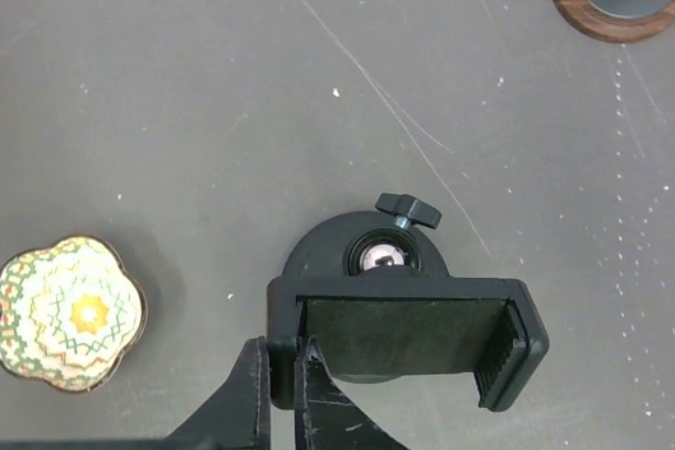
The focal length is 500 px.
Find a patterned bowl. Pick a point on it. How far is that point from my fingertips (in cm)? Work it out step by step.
Where the fingertips would meet: at (286, 354), depth ≈ 14.9 cm
Patterned bowl: at (70, 305), depth ≈ 33.7 cm
Ahead = object depth - fingertip depth = 33.7 - 14.9 = 18.8 cm
Right of the fingertips ≈ -14.5 cm
Down from the fingertips ≈ -0.9 cm
Total distance = √(ahead² + right² + down²) = √(18.8² + (-14.5)² + (-0.9)²) = 23.8 cm
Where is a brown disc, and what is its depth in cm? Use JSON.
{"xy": [610, 28], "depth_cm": 33.2}
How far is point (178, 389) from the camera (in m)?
0.336
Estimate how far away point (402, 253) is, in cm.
31.7
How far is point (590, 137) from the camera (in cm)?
33.3
